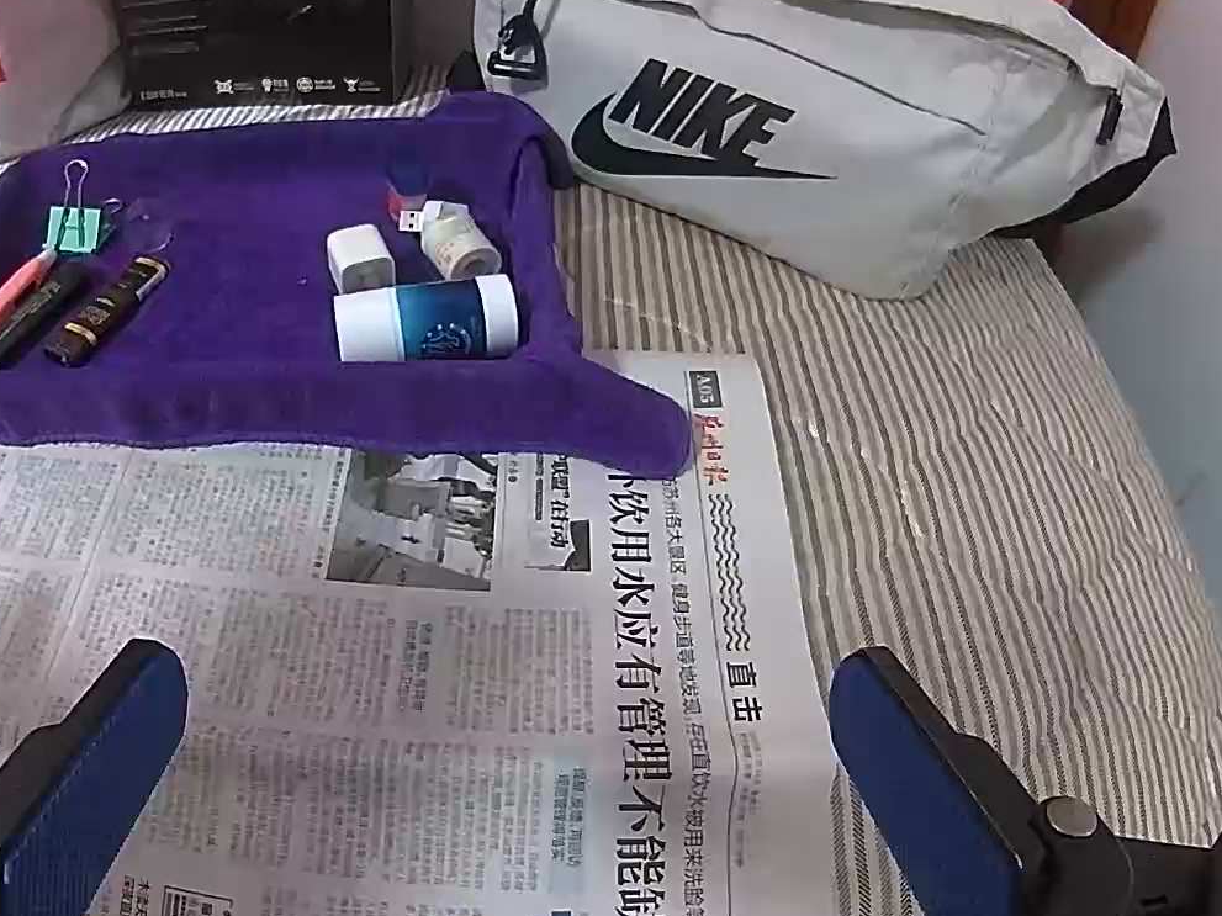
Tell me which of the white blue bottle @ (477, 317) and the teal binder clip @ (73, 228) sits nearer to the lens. white blue bottle
